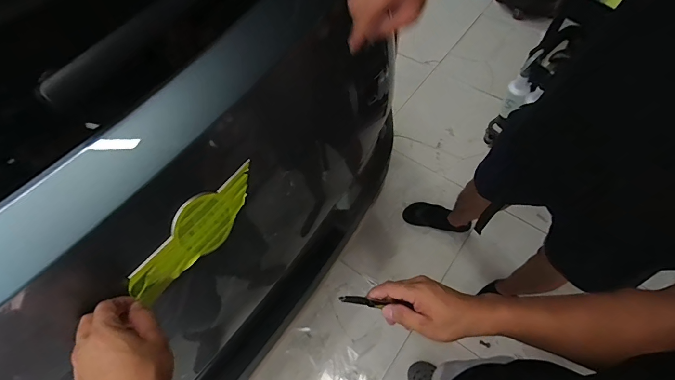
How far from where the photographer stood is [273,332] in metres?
0.946

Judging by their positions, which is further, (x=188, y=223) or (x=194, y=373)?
(x=194, y=373)

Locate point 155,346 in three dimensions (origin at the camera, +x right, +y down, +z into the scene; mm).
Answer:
(-172, 148, 352)

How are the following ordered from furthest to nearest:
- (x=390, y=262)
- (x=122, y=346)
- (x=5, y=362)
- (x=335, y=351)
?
1. (x=390, y=262)
2. (x=335, y=351)
3. (x=5, y=362)
4. (x=122, y=346)

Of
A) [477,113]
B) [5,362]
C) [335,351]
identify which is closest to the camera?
[5,362]

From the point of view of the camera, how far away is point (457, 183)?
1602 mm

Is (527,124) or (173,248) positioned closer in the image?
(173,248)

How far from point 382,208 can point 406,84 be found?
2.411ft

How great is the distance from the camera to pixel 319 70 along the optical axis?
91.1 cm

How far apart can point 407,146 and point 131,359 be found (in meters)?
1.486

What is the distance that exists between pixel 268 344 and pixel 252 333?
73 millimetres

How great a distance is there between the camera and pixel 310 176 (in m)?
1.058

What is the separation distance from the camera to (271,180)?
3.342 ft

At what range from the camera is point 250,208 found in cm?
97.1

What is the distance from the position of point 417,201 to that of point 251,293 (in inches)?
30.89

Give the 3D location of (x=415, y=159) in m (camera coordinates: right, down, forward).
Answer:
(0.352, -0.135, 1.673)

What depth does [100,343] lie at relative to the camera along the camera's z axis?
33.0cm

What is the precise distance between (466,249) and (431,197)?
0.259 meters

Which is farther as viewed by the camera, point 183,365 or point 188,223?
point 183,365

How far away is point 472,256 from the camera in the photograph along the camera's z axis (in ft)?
4.790

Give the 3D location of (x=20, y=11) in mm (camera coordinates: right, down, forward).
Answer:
(-745, -419, 874)

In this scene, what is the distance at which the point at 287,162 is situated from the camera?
1007 mm

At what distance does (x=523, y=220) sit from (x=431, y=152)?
47.8cm
